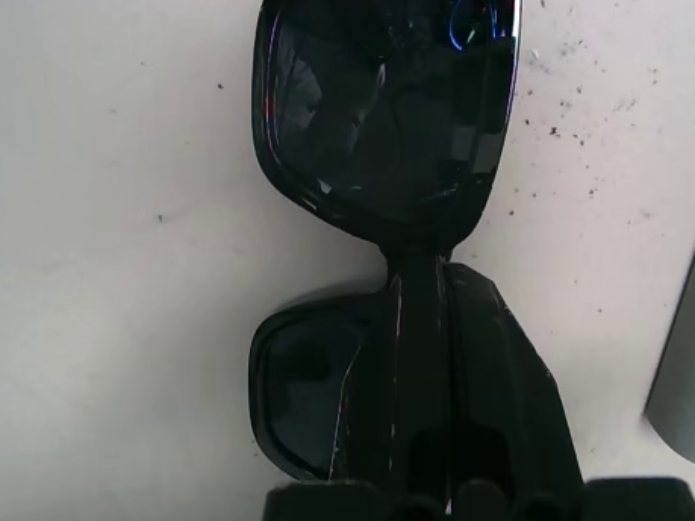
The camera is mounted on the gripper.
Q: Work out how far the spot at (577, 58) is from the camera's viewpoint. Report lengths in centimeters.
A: 13.0 centimeters.
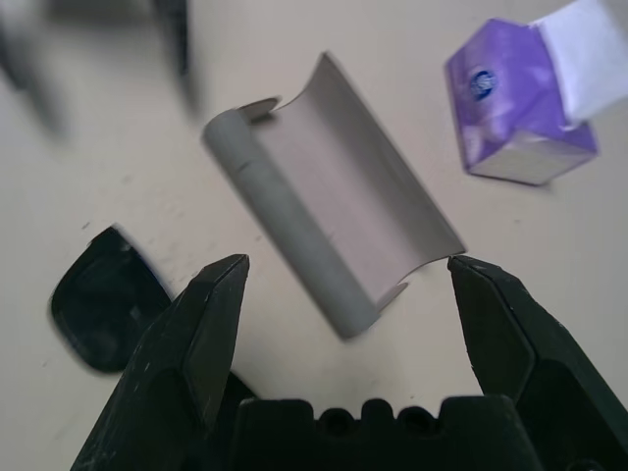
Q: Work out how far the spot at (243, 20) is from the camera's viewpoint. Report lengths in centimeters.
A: 28.1 centimeters.
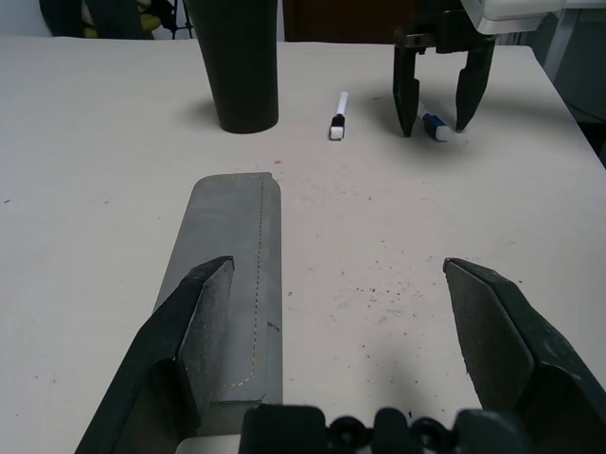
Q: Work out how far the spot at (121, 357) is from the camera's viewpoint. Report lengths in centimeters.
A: 16.9 centimeters.
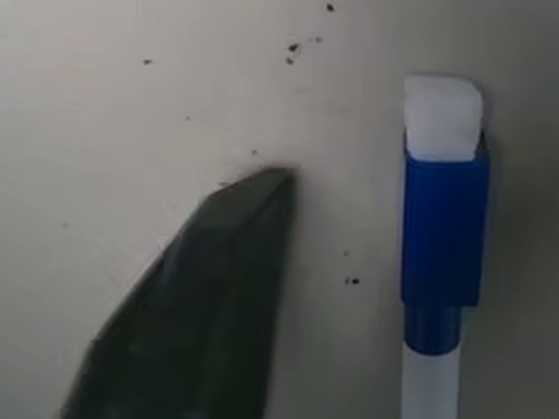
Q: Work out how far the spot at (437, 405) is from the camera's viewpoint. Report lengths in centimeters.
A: 13.6 centimeters.
